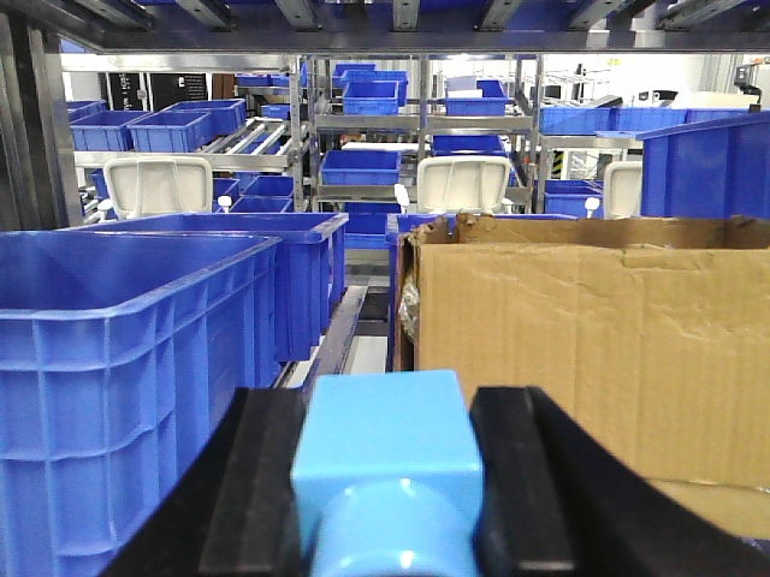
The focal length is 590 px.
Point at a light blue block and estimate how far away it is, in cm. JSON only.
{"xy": [389, 469], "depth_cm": 8.8}
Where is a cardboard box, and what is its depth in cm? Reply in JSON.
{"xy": [638, 319], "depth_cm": 38.2}
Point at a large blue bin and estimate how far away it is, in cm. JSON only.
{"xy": [706, 171], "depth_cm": 80.8}
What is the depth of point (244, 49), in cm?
92.2
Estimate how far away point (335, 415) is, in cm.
10.1
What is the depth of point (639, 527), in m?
0.073
